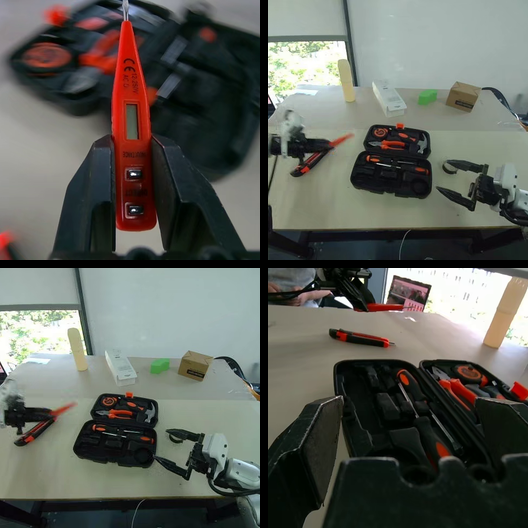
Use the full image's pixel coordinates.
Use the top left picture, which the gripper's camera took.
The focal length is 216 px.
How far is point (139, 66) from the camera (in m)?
0.101
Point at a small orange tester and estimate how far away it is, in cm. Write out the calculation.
Position in the image: (132, 124)
Edge pixels: (112, 116), (149, 114)
Span in pixels = √((149 - 112)² + (116 - 114)²) = 37 px
True span ≈ 1.6 cm
Depth = focal length × true span / span in pixels = 216 × 1.6 / 37 = 9.3 cm
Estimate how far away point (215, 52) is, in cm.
28.1
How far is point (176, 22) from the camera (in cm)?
31.0
